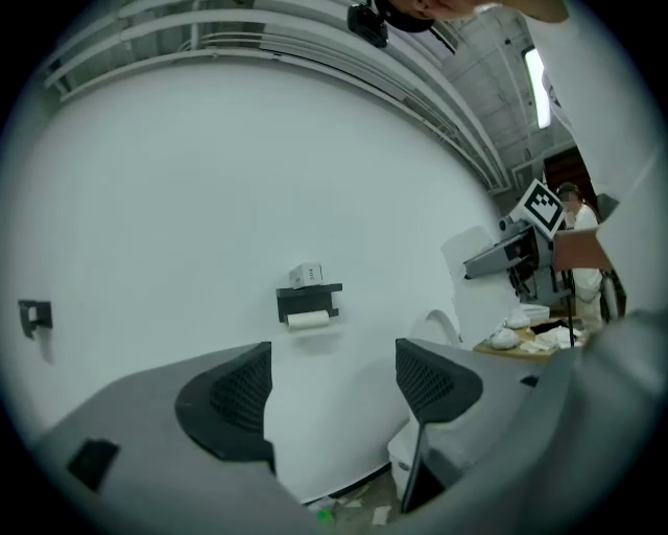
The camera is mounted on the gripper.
### Please compare the surface at x=414, y=282 and the surface at x=246, y=200 and say which is nearer to the camera.
The surface at x=246, y=200.

### What's the depth of the surface at x=467, y=183 in this frame?
137.4 centimeters.

### Depth to the surface at x=354, y=305, please.
53.3 centimeters.

### What's the depth to the surface at x=313, y=173?
54.9 centimeters.

### What is the depth value of the surface at x=387, y=247?
64.1 centimeters.

### What's the distance to the surface at x=212, y=235 from the camera position?
37.9 centimeters.

